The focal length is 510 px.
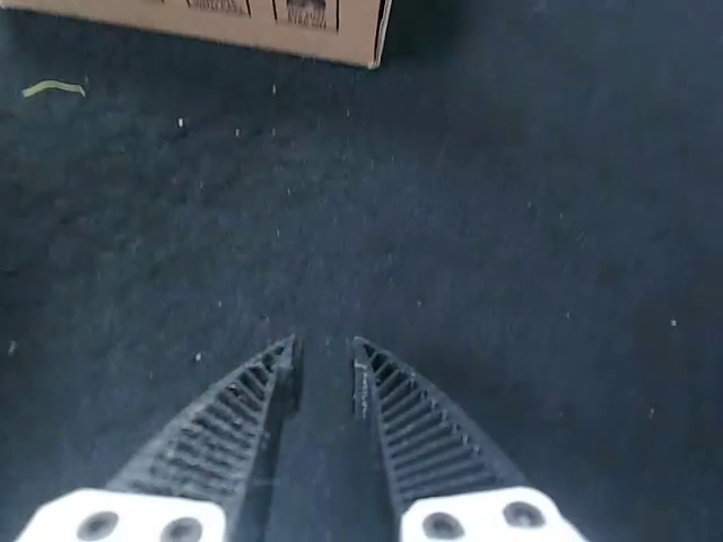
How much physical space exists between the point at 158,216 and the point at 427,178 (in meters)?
0.09

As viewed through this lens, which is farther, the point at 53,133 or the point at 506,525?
the point at 53,133

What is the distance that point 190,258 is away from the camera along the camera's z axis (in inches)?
6.65

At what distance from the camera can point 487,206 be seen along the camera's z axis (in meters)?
0.17

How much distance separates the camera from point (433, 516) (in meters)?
0.08

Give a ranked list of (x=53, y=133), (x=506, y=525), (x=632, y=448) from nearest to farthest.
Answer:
1. (x=506, y=525)
2. (x=632, y=448)
3. (x=53, y=133)

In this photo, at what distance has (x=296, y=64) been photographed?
7.55 inches

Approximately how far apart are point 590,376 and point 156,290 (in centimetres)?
13.9

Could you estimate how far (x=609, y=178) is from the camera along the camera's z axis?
179mm

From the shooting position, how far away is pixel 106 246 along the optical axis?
6.69 inches

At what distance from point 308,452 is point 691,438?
114mm

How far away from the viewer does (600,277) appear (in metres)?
0.17

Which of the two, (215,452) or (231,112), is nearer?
(215,452)

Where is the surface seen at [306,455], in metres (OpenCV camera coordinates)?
(-0.015, 0.056, 0.151)

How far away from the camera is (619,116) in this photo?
18.7cm

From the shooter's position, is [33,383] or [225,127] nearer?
[33,383]

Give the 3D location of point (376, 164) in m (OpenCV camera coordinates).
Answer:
(0.007, -0.036, 0.180)

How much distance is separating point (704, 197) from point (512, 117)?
7.1 cm

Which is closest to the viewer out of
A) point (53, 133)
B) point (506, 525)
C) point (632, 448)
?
point (506, 525)

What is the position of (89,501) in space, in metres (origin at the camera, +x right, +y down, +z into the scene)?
(-0.040, 0.035, 0.077)

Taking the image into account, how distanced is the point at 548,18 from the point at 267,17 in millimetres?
108

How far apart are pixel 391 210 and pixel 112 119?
0.10m

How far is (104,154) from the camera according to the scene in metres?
0.18
